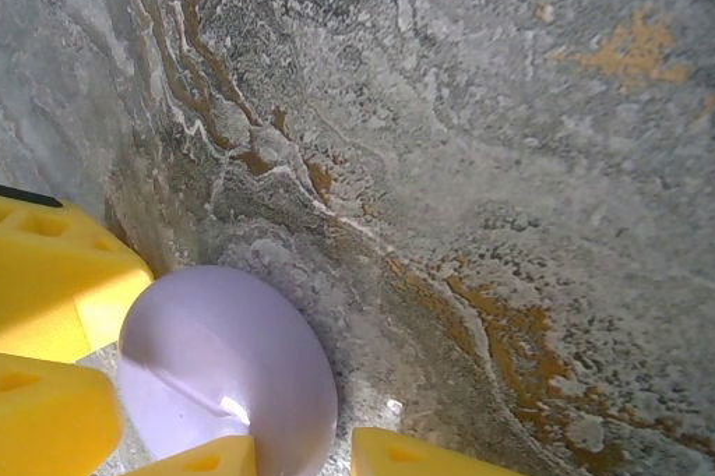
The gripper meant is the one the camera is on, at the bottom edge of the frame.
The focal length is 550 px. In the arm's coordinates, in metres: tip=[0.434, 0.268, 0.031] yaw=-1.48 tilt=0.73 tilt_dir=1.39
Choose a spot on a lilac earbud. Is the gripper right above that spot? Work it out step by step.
Lilac earbud: pixel (219, 359)
Where the gripper would land: (304, 455)
Error right in the picture ≈ -0.015 m
Error up in the picture ≈ 0.016 m
Picture right, in the arm's axes = (cos(yaw), sin(yaw)) = (cos(-1.48), sin(-1.48)) = (0.091, -0.996)
Picture up, in the arm's axes = (-sin(yaw), cos(yaw)) = (0.996, 0.091)
Move = error right × picture right + error up × picture up = -0.015 × (0.091, -0.996) + 0.016 × (0.996, 0.091) = (0.015, 0.016) m
New position = tip + move = (0.434, 0.268) + (0.015, 0.016) = (0.449, 0.284) m
Length of the move = √(0.015² + 0.016²) = 0.022 m
Lined up (within 0.02 m)? 0.022 ≥ 0.02, so no
